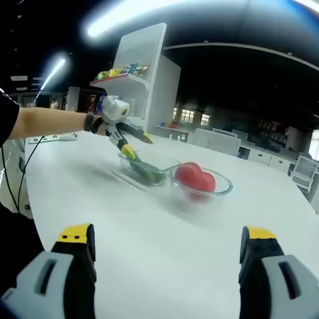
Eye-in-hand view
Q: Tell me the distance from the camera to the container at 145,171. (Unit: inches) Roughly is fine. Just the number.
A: 15
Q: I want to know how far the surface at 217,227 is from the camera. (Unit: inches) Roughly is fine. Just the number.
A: 10
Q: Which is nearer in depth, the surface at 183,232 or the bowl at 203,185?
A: surface at 183,232
